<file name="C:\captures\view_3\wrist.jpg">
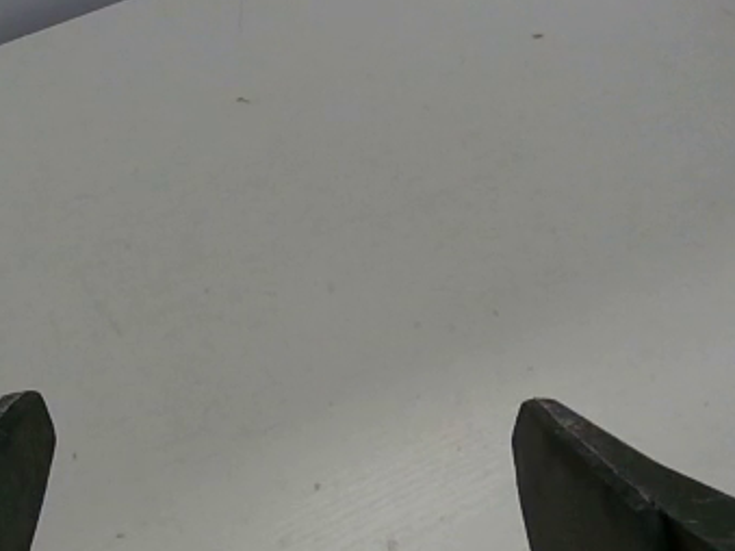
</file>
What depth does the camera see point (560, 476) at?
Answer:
In this image, the depth of point (560, 476) is roughly 124 mm.
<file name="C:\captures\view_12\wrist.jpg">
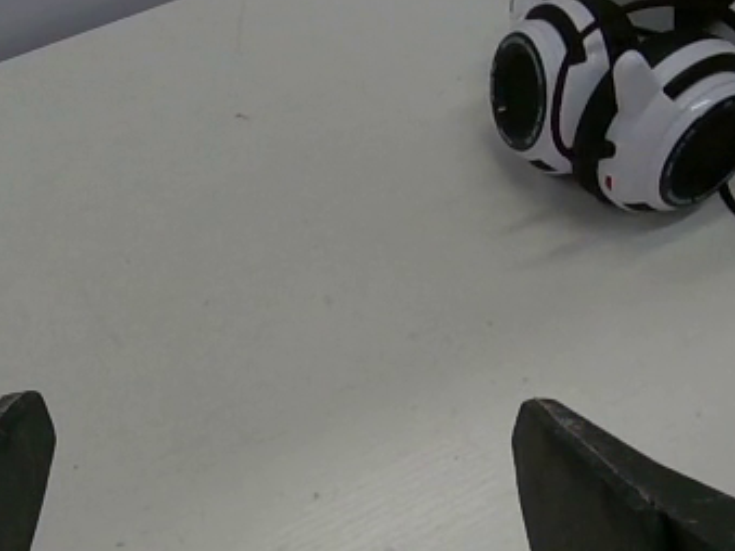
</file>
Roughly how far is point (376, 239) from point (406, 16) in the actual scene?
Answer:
The direct distance between point (376, 239) and point (406, 16) works out to 228 mm.
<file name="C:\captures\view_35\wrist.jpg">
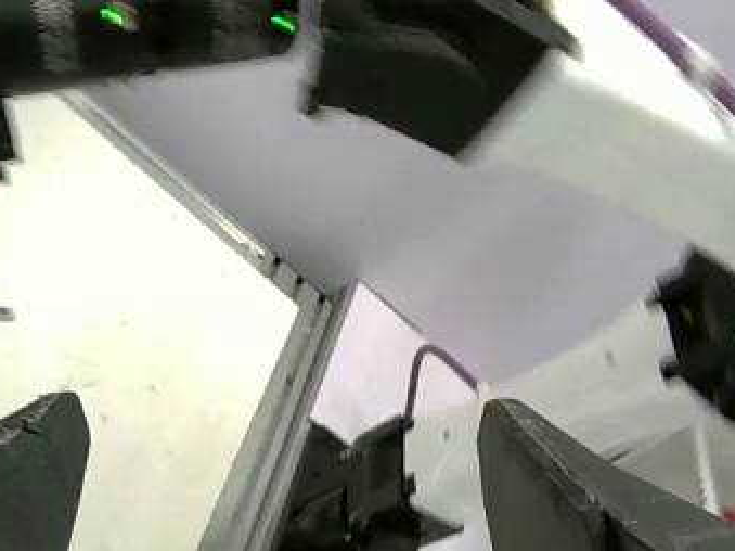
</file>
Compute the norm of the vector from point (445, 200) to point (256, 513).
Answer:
Between point (445, 200) and point (256, 513), the distance is 333 mm.
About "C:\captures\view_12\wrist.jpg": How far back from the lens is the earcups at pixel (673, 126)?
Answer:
The earcups at pixel (673, 126) appear at a camera distance of 434 mm.
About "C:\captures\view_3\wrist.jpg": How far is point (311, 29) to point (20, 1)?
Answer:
The direct distance between point (311, 29) and point (20, 1) works out to 228 mm.
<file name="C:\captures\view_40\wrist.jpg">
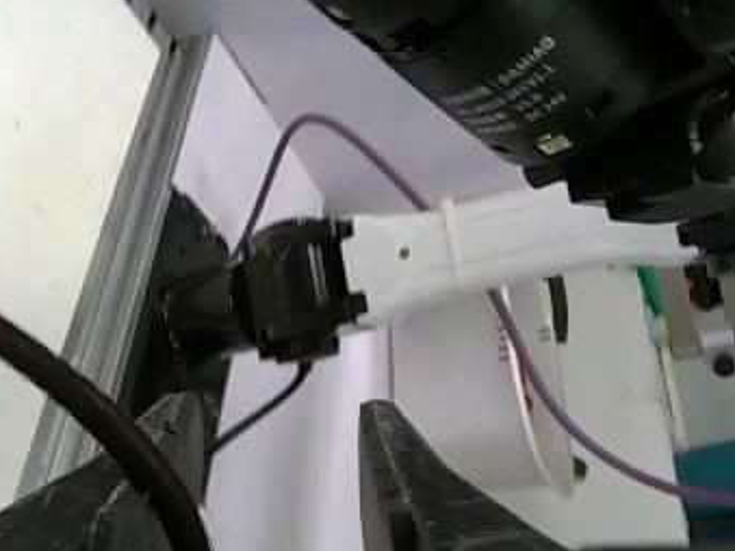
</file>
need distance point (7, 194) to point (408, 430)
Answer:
The Euclidean distance from point (7, 194) to point (408, 430) measures 414 mm.
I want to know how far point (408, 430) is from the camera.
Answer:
Point (408, 430) sits 124 mm from the camera.
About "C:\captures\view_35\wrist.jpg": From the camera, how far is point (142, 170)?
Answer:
The range from the camera to point (142, 170) is 751 mm.
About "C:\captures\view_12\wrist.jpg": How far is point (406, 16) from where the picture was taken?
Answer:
The z-distance from the camera to point (406, 16) is 650 mm.
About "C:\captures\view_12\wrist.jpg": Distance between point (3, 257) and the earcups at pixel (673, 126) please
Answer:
The Euclidean distance from point (3, 257) to the earcups at pixel (673, 126) measures 389 mm.
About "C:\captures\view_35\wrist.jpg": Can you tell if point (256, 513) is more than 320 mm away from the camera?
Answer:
yes
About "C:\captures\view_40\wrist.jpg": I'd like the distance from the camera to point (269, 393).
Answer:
The range from the camera to point (269, 393) is 705 mm.
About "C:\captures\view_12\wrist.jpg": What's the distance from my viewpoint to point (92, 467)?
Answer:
Looking through the camera, point (92, 467) is about 414 mm away.
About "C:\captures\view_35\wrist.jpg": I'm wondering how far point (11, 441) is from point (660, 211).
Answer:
The direct distance between point (660, 211) and point (11, 441) works out to 306 mm.
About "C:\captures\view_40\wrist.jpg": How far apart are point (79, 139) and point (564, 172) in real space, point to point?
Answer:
Point (79, 139) and point (564, 172) sit about 403 mm from each other.
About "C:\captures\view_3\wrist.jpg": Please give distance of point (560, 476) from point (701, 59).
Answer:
The distance from point (560, 476) to point (701, 59) is 509 mm.
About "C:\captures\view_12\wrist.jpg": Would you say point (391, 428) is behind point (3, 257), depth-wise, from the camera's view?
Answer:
no
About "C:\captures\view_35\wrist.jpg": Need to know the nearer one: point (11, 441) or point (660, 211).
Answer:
Of point (11, 441) and point (660, 211), nearest the camera position is point (11, 441).
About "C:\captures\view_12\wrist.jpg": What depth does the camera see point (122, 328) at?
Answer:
The distance between the lens and point (122, 328) is 471 mm.
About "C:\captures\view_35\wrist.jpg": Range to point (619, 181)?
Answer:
Seen from the camera, point (619, 181) lies at a depth of 349 mm.
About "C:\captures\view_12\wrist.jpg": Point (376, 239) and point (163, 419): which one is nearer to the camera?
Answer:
Comparing point (376, 239) and point (163, 419), the smaller distance from the camera belongs to point (163, 419).
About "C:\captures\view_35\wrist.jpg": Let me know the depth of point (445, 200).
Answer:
The camera's distance to point (445, 200) comes out to 796 mm.
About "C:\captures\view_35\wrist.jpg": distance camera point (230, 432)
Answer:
The camera sees point (230, 432) at a depth of 659 mm.
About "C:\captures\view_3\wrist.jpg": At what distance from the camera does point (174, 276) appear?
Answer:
Point (174, 276) appears at a camera distance of 483 mm.
